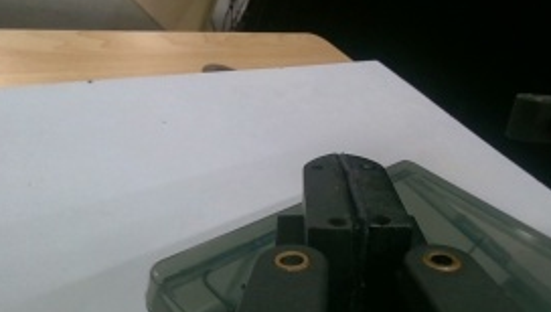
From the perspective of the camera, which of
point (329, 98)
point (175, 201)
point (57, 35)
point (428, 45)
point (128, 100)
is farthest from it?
point (428, 45)

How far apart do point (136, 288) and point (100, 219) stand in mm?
43

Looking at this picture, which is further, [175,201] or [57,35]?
[57,35]

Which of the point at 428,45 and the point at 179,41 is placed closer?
the point at 179,41

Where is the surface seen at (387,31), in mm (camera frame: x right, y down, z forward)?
(291, -320, 1145)

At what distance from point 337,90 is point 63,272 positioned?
335 millimetres

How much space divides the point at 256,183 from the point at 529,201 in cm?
30.9

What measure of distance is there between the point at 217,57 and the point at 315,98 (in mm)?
112

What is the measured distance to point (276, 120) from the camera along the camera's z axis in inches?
14.21

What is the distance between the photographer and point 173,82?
1.129 ft

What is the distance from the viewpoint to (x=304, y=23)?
1353mm

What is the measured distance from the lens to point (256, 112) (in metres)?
0.360

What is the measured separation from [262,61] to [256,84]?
0.105 metres

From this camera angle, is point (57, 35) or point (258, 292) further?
point (57, 35)

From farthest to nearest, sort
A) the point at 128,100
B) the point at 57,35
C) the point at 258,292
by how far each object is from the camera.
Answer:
1. the point at 57,35
2. the point at 128,100
3. the point at 258,292

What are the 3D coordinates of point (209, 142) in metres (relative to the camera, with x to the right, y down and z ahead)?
(-0.044, -0.009, 0.302)

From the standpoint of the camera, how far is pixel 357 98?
46.5cm

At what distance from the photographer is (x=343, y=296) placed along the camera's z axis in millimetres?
72

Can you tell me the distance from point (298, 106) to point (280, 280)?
338mm

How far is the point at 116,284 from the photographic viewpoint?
191mm

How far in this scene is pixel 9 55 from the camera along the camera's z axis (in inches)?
12.86

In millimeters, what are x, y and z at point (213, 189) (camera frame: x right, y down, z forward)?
(-37, 20, 266)

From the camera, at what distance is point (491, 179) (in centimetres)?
43.7
